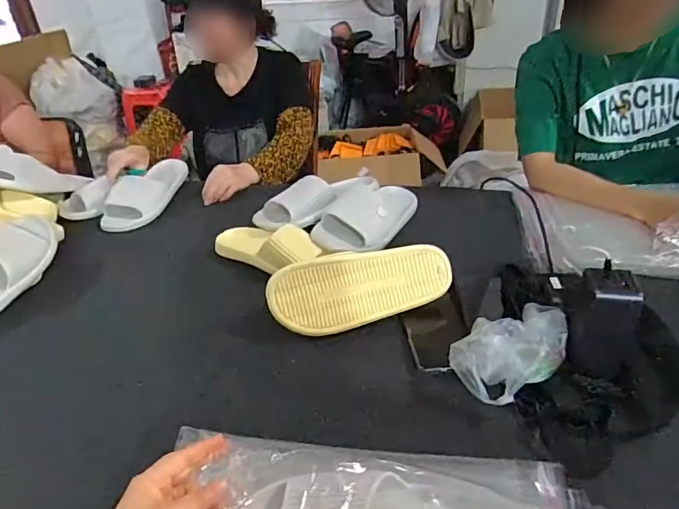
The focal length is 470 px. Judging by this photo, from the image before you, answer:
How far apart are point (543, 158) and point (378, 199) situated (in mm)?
420

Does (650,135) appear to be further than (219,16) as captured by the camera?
No

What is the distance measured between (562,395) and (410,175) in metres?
1.83

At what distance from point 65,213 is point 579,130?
1.11m

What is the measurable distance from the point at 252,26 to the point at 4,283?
94.3cm

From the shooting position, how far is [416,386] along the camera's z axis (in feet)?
1.84

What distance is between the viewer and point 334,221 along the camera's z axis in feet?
2.61

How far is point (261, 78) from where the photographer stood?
54.86 inches

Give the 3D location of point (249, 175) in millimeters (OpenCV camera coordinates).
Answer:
(-211, -185, 1093)

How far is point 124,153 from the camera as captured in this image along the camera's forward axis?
1.10 m

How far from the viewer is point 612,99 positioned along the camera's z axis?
3.216 feet

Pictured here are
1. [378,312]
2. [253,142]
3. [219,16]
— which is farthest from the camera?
[253,142]

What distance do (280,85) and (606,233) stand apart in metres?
1.02

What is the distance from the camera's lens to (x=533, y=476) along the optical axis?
0.45 m

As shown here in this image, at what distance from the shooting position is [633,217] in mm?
814

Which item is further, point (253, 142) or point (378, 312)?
point (253, 142)

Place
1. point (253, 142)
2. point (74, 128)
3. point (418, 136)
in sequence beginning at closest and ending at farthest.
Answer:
point (253, 142)
point (74, 128)
point (418, 136)

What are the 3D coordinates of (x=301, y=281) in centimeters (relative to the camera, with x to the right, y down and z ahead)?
(-5.2, 3.7, 63.6)

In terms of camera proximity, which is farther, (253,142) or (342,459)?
(253,142)

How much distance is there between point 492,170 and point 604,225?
1899 millimetres

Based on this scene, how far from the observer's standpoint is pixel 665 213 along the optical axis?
2.497 feet

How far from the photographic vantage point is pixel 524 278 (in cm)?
71.0

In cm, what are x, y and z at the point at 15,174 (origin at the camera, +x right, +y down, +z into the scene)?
(-63.5, -15.6, 90.9)
